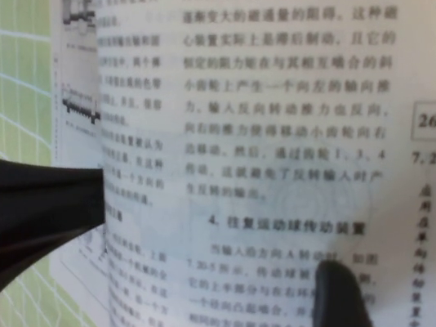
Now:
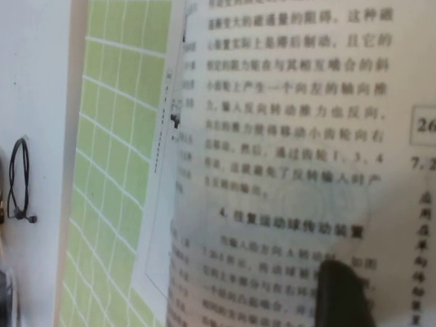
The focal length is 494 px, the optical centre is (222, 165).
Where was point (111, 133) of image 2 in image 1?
[18, 125]
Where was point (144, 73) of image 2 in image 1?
[39, 61]
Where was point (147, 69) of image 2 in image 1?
[40, 55]
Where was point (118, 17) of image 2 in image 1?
[10, 5]
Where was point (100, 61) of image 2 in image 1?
out of view
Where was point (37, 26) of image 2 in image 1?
out of view
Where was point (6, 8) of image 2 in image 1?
out of view
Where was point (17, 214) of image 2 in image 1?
out of view
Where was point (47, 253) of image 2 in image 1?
out of view
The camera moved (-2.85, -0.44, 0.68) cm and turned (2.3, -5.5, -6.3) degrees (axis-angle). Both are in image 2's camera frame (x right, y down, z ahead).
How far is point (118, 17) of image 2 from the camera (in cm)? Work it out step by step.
In image 1: (10, 5)
Lens distortion: small
Corrected for the turn = (10, 5) rotated by (-2.3, 5.5, 6.3) degrees = (83, 13)
Parallax in x = 83 - 118 = -35 px
Pixels from centre = 83 - 222 = -139 px
Depth = (focal length * move right - pixels from centre * move ahead) / parallax = (494 * (-2.85) - (-139) * 0.68) / (-35) = (-1407.9 - (-94.52)) / (-35) = -1313.38 / (-35) = 37.5 cm
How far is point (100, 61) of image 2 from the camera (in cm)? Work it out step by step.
In image 1: out of view, so can't triangulate
Depth: about 42.5 cm
